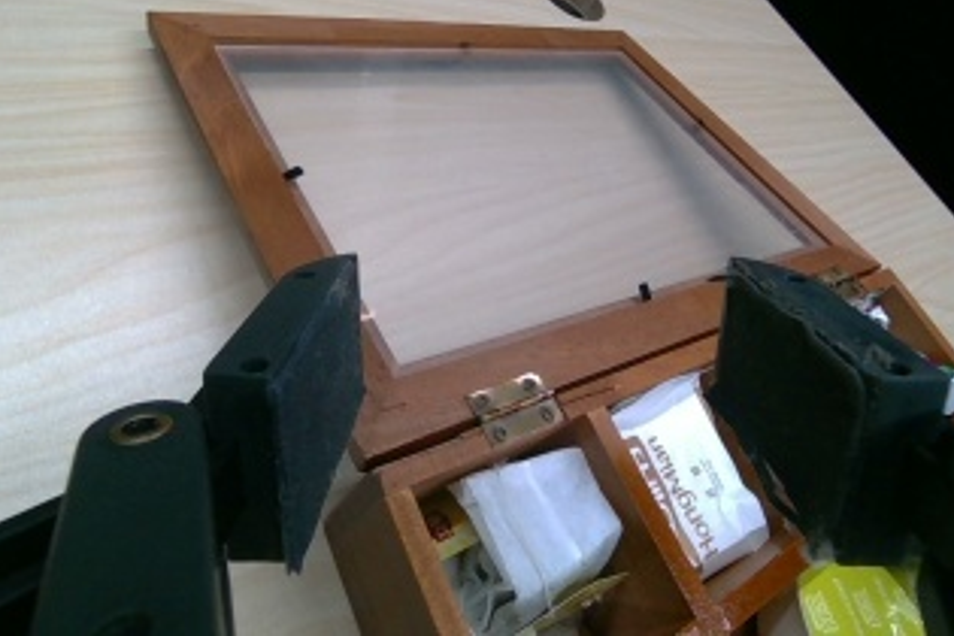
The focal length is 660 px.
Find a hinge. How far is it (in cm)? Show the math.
Location: (516, 410)
Edge pixels: (506, 384), (525, 435)
Apparent span = √((525 - 506)² + (435 - 384)²) = 54 px
Physical span ≈ 1.4 cm
Distance from the camera = focal length × physical span / apparent span = 660 × 1.4 / 54 = 17.1 cm
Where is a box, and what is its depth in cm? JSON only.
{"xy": [498, 159], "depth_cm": 30.1}
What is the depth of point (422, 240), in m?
0.256
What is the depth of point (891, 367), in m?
0.071
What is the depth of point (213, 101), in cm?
21.9
